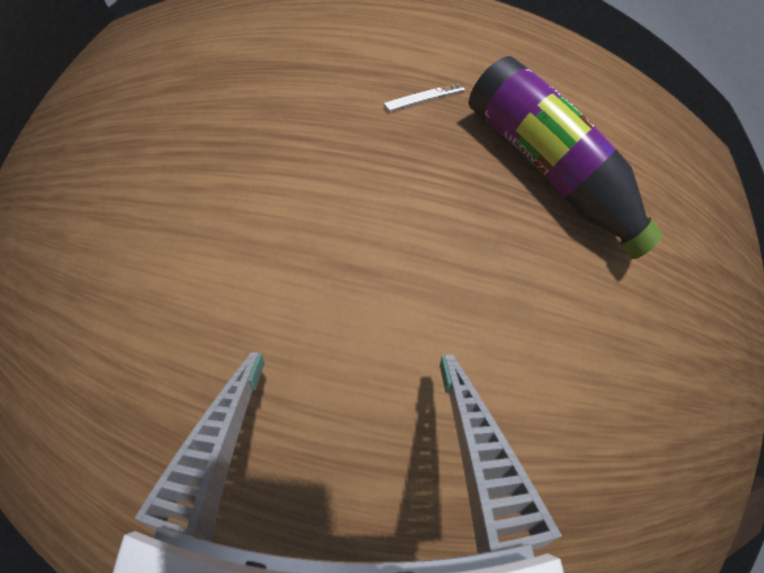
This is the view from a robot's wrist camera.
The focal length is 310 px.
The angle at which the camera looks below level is 75°.
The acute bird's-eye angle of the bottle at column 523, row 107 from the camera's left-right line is 49°.
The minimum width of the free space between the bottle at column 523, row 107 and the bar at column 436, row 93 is 0.02 meters.
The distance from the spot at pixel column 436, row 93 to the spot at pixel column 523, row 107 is 0.07 meters.
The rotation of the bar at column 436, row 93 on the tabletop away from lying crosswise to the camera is 30°.
